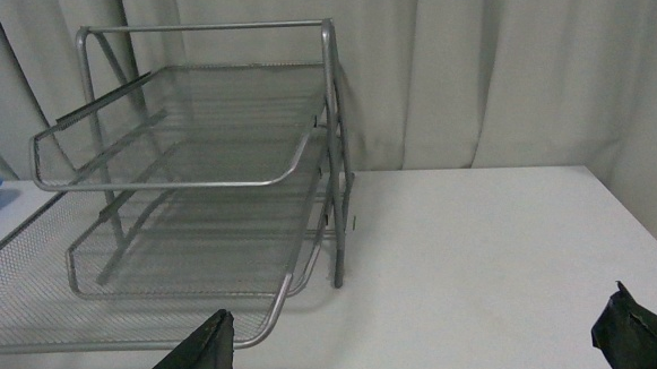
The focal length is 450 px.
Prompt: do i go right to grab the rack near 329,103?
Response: No.

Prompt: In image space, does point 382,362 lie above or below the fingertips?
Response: Point 382,362 appears below the fingertips in the camera image.

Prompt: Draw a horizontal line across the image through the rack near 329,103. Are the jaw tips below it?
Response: Yes.

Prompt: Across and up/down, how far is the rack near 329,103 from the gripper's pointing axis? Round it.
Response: Move 5 centimetres left and 8 centimetres down.

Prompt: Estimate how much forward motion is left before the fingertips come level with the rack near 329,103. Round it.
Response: Estimated 41 centimetres.

